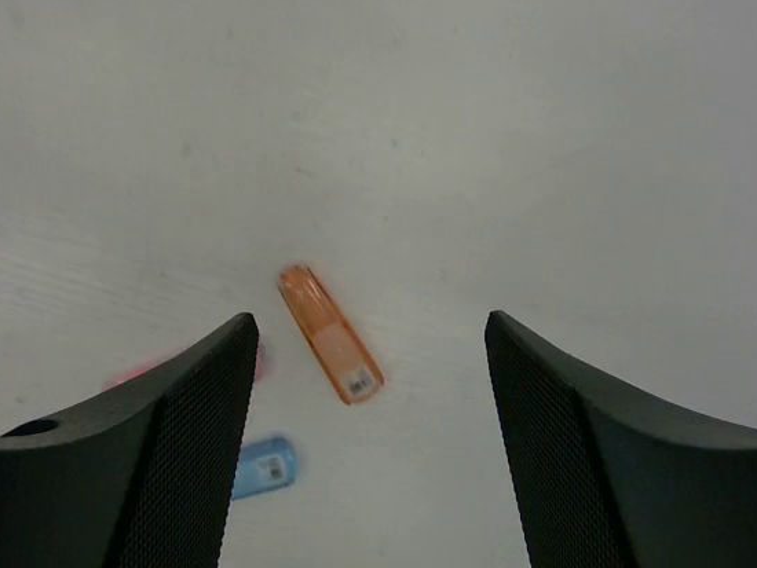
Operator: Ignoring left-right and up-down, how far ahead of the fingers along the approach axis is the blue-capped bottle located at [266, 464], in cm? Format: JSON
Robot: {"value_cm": 1.6}
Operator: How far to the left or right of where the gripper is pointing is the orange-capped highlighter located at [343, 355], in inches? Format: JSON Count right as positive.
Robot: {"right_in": -0.7}
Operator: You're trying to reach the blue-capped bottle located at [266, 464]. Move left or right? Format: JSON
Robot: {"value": "left"}
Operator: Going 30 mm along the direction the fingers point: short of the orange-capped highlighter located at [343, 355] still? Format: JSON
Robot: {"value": true}
